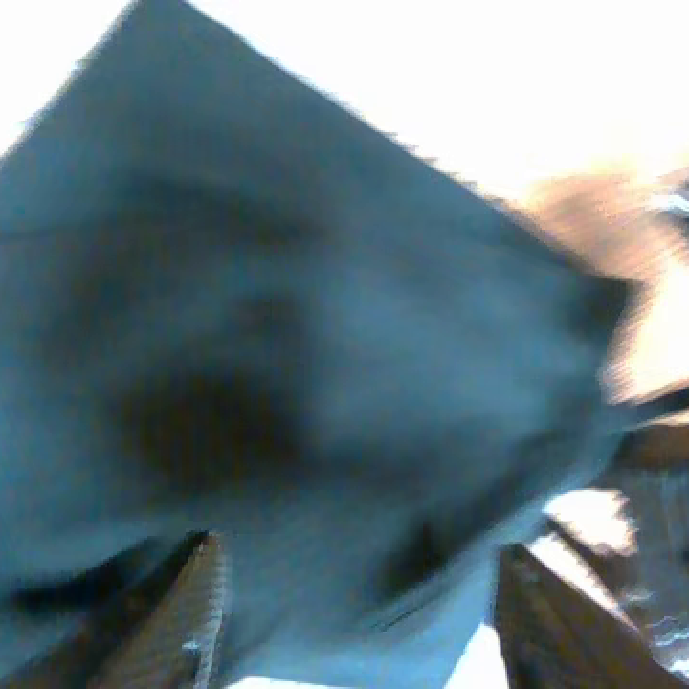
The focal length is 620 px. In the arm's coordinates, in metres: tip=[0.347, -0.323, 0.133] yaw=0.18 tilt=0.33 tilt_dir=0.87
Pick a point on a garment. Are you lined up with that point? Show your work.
Garment: at (232, 335)
Spot straight below the gripper: (267, 350)
Error right in the picture ≈ -0.012 m
Error up in the picture ≈ 0.006 m
Picture right, in the arm's axes = (cos(yaw), sin(yaw)) = (cos(0.18), sin(0.18)) = (0.984, 0.179)
Picture up, in the arm's axes = (-sin(yaw), cos(yaw)) = (-0.179, 0.984)
Move = error right × picture right + error up × picture up = -0.012 × (0.984, 0.179) + 0.006 × (-0.179, 0.984) = (-0.013, 0.004) m
New position = tip + move = (0.347, -0.323) + (-0.013, 0.004) = (0.334, -0.319) m
Length of the move = √((-0.013)² + 0.004²) = 0.014 m
Lined up (within 0.02 m)? 0.014 < 0.02, so yes
